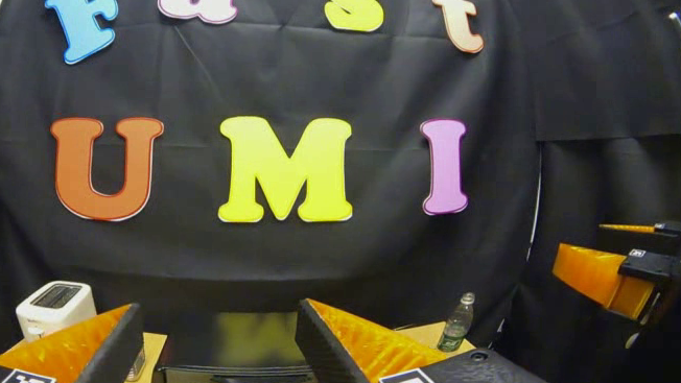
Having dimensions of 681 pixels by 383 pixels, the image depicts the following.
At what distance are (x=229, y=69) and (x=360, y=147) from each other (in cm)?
38.4

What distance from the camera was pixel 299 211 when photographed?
790mm

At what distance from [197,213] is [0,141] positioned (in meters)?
0.59

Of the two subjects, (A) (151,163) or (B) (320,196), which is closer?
(A) (151,163)

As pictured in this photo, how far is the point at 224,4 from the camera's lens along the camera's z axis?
67.8 centimetres

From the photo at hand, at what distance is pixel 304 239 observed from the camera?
790 mm

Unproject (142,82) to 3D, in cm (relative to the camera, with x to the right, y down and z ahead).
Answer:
(-44.8, -29.2, 63.8)

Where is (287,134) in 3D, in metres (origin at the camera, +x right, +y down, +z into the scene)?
(-0.121, -0.153, 0.768)

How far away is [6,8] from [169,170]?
77.9 centimetres

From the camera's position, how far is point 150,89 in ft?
2.12

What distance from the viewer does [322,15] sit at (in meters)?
0.76

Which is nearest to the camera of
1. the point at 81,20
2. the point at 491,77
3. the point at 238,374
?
the point at 238,374

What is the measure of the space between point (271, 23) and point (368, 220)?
1.996 ft

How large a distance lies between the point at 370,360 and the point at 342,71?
80.0 centimetres

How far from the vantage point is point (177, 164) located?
687mm

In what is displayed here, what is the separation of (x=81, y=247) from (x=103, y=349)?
758 millimetres

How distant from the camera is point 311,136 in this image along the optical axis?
0.79m

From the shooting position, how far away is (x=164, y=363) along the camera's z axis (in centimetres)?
34.9

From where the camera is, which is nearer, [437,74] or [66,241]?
[66,241]

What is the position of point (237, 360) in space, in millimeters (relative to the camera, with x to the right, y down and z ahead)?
(-121, 273, 399)

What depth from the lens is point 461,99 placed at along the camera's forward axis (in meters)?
0.88

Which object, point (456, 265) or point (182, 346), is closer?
point (182, 346)

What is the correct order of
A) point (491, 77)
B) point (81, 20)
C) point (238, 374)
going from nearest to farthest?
point (238, 374), point (81, 20), point (491, 77)
